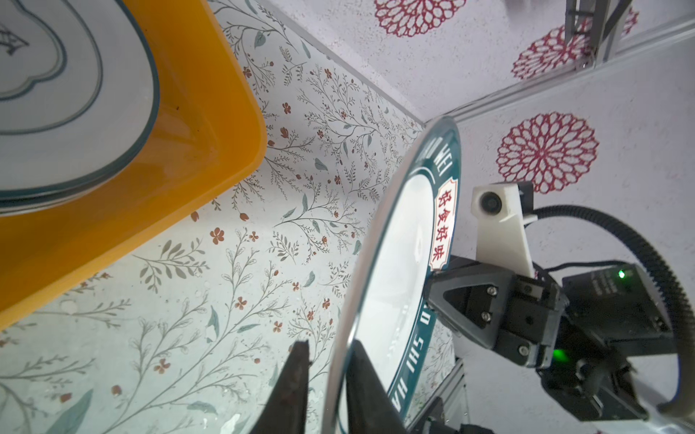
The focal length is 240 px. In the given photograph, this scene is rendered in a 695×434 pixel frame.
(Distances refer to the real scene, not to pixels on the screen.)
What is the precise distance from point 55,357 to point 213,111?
0.787 feet

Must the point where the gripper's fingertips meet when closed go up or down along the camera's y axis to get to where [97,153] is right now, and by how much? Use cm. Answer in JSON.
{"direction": "up", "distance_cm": 9.3}

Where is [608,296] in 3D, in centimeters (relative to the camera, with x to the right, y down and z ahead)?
(24.5, 6.6, 21.0)

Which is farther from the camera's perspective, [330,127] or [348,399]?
[330,127]

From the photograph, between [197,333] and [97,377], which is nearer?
[97,377]

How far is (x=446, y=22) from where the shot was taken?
1.584 feet

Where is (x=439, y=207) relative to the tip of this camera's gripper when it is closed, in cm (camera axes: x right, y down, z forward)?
(8.3, -5.6, 8.2)

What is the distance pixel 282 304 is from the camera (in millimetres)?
327

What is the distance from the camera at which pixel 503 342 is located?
0.659 feet

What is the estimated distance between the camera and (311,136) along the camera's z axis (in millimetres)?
410

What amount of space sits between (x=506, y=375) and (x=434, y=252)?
2.589ft

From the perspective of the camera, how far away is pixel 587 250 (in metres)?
0.612

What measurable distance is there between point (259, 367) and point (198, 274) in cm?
13.1

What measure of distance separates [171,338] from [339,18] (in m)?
0.539

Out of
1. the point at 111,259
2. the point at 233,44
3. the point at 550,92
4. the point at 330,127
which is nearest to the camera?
the point at 111,259

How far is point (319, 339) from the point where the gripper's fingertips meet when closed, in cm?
29.8

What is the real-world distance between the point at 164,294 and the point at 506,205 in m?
0.326

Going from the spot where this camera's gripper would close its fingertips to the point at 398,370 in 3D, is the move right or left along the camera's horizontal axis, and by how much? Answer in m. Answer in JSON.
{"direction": "right", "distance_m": 0.060}

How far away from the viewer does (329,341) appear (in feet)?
1.246

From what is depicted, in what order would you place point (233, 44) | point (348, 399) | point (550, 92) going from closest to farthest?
1. point (348, 399)
2. point (233, 44)
3. point (550, 92)

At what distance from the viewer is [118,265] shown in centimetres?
21.2

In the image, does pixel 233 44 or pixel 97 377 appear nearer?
pixel 97 377

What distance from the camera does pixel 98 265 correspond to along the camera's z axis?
5.92 inches

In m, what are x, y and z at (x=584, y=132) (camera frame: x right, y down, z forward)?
(0.661, -0.199, 0.620)

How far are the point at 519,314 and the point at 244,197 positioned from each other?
30.2cm

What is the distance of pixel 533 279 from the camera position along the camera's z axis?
8.20 inches

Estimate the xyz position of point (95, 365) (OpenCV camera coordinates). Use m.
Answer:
(-0.186, 0.114, 0.194)
